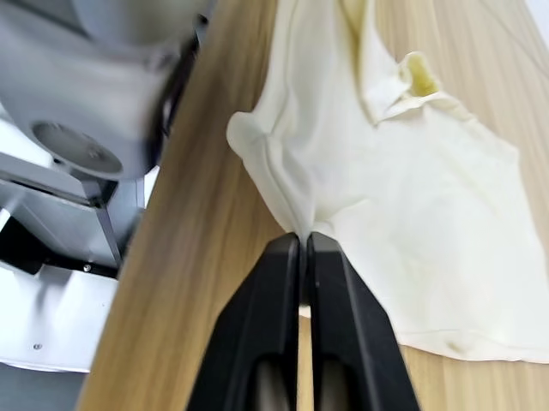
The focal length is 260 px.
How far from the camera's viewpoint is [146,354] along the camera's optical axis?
133mm

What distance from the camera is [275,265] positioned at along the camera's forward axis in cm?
7.3

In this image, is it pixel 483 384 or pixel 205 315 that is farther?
pixel 483 384

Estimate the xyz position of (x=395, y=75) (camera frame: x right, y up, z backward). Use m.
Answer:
(0.120, 0.148, -0.266)

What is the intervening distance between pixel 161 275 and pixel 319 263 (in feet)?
0.355

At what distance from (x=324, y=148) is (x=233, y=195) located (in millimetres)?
79

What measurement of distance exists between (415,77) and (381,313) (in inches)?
12.14

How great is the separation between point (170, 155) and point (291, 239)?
122 mm

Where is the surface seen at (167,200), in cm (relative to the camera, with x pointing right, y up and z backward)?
(-6.8, 1.2, -16.0)

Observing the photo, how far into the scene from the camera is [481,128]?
32.5 centimetres

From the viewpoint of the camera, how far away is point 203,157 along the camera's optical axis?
178mm

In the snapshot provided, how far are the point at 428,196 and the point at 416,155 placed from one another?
0.044 m

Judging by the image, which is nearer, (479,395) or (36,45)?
(36,45)

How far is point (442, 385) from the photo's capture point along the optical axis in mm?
198

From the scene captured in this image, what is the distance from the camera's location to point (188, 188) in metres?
0.167

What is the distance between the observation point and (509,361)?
23.1 cm

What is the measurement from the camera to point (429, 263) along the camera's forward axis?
0.226 m

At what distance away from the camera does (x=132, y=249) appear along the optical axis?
144 mm

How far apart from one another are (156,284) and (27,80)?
13.9cm

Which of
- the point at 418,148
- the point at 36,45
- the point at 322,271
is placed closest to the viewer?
the point at 322,271

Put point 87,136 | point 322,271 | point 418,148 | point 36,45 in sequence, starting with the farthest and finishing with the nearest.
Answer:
point 418,148, point 87,136, point 36,45, point 322,271

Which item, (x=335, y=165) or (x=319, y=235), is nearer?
(x=319, y=235)

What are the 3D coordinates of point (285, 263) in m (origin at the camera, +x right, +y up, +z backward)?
(0.002, -0.012, -0.074)
